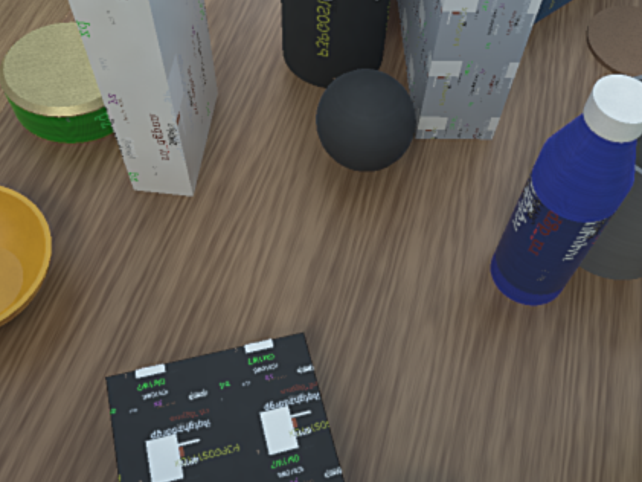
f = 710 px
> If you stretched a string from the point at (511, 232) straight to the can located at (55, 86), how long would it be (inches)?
approx. 12.1 inches
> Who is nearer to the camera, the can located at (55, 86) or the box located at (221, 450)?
the box
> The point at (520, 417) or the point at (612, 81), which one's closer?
the point at (612, 81)
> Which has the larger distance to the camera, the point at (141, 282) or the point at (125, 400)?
the point at (141, 282)
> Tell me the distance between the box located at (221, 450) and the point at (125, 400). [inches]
approx. 2.2 inches
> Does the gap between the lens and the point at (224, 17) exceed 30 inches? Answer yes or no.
no
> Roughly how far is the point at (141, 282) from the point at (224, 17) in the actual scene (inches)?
approx. 9.4 inches
